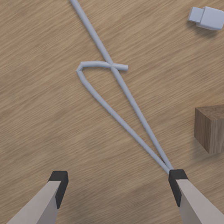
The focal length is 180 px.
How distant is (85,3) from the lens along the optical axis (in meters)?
0.171

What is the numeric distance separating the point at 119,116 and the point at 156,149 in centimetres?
6.5

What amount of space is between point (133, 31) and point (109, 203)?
22.3 cm

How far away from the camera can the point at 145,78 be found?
195mm

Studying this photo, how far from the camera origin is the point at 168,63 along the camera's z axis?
190 mm

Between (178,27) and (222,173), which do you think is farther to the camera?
(222,173)

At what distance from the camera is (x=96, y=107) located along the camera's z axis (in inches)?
8.17

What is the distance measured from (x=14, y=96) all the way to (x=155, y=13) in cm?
16.8

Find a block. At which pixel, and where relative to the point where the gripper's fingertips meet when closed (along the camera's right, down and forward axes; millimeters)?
[221,128], offset (102, -29, 46)

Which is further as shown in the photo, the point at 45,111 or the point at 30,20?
the point at 45,111

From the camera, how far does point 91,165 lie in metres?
0.235

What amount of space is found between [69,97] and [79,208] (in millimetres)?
162

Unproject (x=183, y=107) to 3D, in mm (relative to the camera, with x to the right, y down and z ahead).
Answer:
(82, -5, 207)

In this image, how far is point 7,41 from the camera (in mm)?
184

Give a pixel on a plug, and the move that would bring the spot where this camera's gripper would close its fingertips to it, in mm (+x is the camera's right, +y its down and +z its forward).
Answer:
[207,17], offset (83, -131, 36)

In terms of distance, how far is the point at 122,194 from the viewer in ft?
0.827

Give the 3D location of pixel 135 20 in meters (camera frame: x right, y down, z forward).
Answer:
(0.023, -0.088, 0.176)

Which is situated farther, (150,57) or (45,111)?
(45,111)

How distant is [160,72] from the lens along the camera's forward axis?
0.193 meters
